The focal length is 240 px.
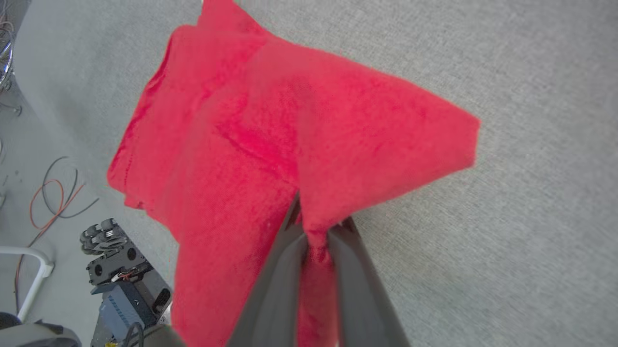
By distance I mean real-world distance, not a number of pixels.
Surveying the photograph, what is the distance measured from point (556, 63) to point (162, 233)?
0.320 metres

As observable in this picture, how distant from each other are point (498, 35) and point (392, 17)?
2.65 inches

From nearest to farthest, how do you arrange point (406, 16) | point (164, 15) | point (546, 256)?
1. point (546, 256)
2. point (406, 16)
3. point (164, 15)

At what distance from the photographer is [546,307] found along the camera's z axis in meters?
0.125

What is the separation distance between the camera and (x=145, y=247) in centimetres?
22.7

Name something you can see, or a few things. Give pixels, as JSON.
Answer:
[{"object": "cloth", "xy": [289, 120]}]

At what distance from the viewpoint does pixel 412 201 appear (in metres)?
0.149

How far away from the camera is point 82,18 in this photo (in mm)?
276

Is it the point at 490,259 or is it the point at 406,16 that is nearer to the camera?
the point at 490,259

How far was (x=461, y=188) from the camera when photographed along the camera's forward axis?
0.142m

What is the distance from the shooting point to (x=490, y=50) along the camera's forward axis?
0.144m

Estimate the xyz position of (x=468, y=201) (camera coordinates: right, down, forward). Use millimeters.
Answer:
(97, 17, 140)

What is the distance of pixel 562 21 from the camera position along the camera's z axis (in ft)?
0.443

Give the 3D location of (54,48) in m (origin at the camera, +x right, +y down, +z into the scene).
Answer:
(-0.338, -0.167, 0.298)

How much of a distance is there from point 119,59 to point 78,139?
0.366ft

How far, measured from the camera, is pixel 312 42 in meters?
0.176

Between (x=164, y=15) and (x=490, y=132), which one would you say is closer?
(x=490, y=132)

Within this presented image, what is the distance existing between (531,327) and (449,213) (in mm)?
77
